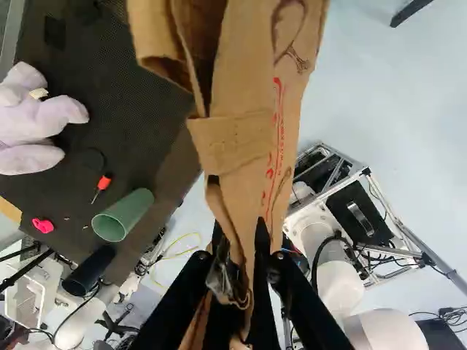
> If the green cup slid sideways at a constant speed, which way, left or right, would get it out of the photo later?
right
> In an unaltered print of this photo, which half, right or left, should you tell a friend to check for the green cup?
left
